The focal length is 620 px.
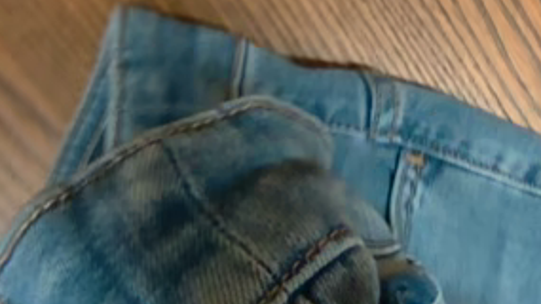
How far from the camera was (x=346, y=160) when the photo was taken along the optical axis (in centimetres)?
22.5

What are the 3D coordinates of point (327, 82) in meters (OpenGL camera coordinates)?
(0.021, 0.024, -0.220)

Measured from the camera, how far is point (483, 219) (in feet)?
0.759

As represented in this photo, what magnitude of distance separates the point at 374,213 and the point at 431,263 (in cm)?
3.2

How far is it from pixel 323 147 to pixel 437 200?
50 millimetres

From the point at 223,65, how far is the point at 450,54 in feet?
0.267

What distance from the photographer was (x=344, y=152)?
0.735 feet

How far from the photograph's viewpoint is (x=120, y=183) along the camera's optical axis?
21.4 centimetres

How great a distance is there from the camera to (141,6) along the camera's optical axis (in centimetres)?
21.7

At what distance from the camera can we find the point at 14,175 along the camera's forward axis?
22.2 cm

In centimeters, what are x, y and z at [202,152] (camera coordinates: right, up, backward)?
(-2.2, -0.1, -21.1)

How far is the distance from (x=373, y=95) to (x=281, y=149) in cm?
3.8

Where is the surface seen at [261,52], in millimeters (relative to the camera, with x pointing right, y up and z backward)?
(-2, 34, -218)

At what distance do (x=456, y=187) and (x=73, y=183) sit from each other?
0.446ft

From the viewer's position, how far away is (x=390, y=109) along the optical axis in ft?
0.727

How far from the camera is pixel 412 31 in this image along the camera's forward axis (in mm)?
220

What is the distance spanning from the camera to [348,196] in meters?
0.221
